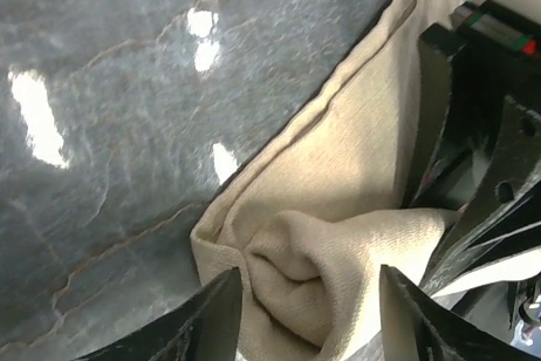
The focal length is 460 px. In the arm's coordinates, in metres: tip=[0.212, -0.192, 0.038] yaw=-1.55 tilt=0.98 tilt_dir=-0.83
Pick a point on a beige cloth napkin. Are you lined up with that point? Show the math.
Beige cloth napkin: pixel (309, 225)
Where the gripper would land if it went straight down: (251, 257)
Error right in the image ~ 0.016 m
Error up in the image ~ 0.012 m
Image right, in the arm's axes = (cos(yaw), sin(yaw)) = (cos(-1.55), sin(-1.55)) = (0.021, -1.000)
Image up, in the arm's axes = (-sin(yaw), cos(yaw)) = (1.000, 0.021)
Move = error right * image right + error up * image up = 0.016 * (0.021, -1.000) + 0.012 * (1.000, 0.021) = (0.012, -0.016) m
Goal = tip + move = (0.212, -0.192) + (0.012, -0.016) = (0.224, -0.208) m
Length of the move = sqrt(0.012**2 + (-0.016)**2) = 0.02000 m
Lined up (within 0.02 m)? 0.02000 >= 0.02, so no
